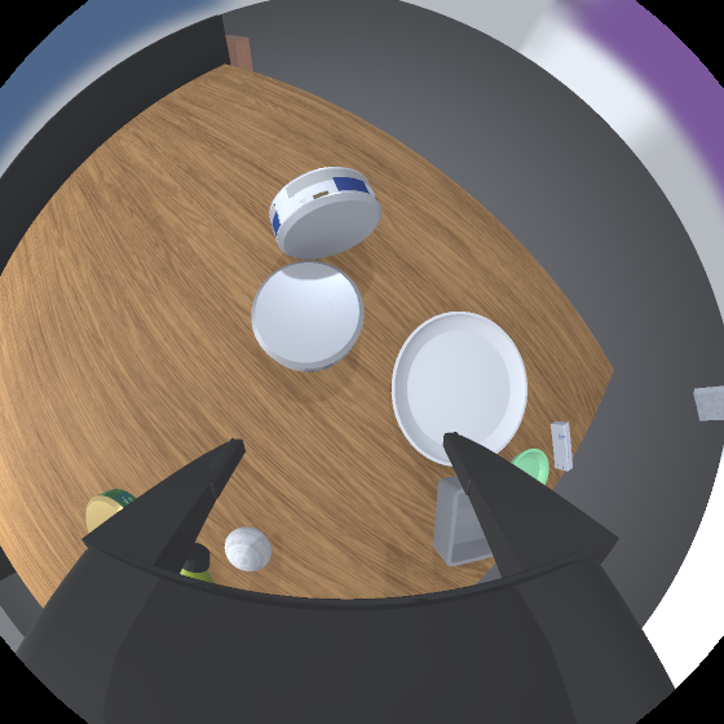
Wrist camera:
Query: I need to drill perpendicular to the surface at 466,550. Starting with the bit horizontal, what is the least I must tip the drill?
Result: 1°
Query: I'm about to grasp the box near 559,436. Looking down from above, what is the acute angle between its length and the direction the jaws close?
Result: 79°
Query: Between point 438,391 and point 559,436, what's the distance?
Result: 0.150 m
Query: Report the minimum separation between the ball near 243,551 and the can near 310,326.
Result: 0.138 m
